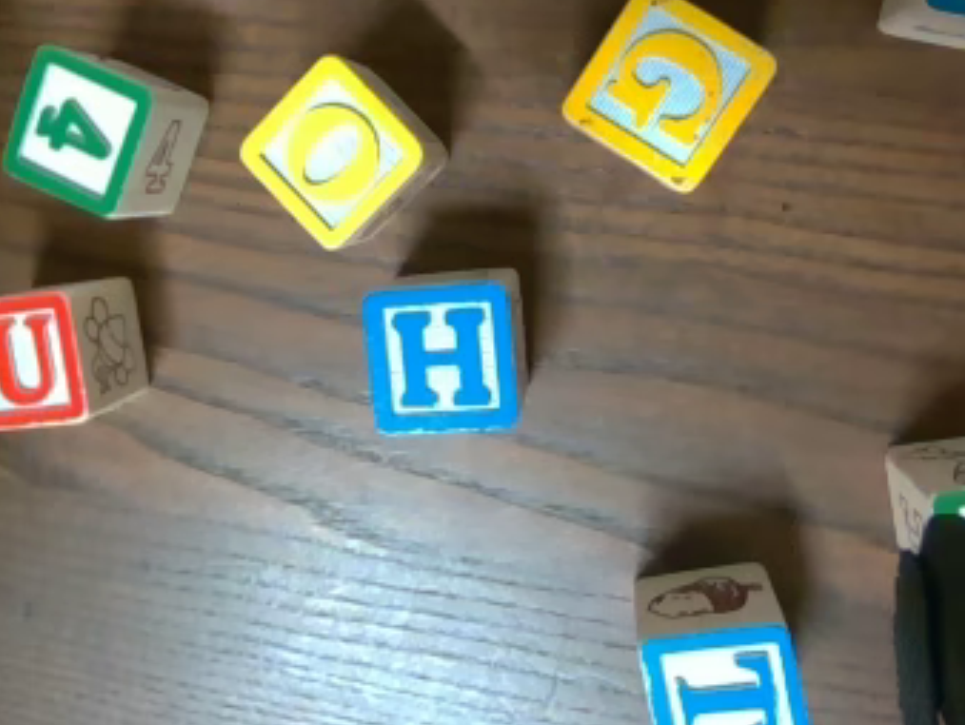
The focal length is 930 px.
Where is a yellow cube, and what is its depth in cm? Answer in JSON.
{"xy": [678, 75], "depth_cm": 17.5}
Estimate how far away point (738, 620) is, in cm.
18.8
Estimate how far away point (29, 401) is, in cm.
21.2
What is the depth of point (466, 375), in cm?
19.0
